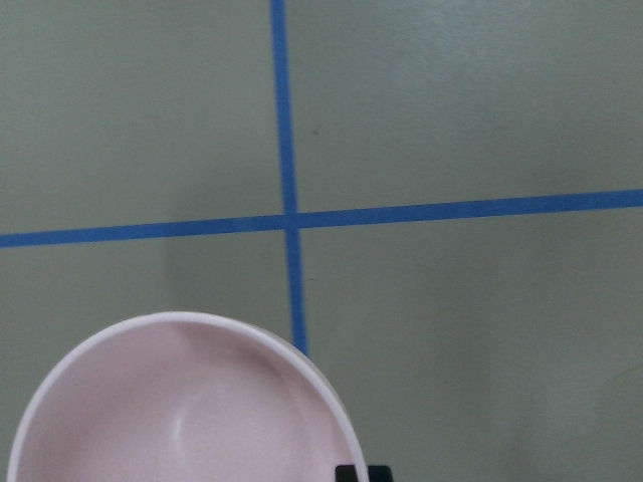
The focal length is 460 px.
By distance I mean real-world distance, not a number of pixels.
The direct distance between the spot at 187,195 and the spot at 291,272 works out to 0.091 m.
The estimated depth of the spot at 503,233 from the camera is 0.277 m.
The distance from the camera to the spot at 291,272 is 0.302 m.
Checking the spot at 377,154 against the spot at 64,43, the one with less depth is the spot at 377,154.
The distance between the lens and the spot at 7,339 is 0.350 m.
